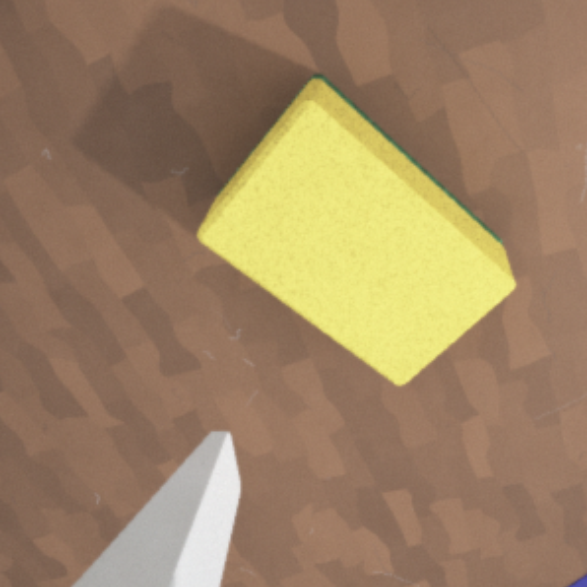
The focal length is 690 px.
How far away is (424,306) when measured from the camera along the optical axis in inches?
9.68

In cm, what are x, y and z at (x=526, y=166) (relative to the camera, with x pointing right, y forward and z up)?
(8.7, 25.4, 4.7)

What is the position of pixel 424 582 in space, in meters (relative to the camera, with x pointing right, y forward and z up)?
(0.074, 0.377, -0.166)

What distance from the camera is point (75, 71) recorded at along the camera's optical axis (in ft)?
0.853

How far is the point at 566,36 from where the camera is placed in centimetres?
23.2

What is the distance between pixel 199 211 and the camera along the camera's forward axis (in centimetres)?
28.0

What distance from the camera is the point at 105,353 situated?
319 millimetres

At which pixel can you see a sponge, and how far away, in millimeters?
(357, 235), 236 millimeters

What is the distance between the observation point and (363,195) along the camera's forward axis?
229 millimetres

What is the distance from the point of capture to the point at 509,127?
24.8 centimetres

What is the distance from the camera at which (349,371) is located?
0.309 metres

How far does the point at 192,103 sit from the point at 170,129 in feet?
0.042
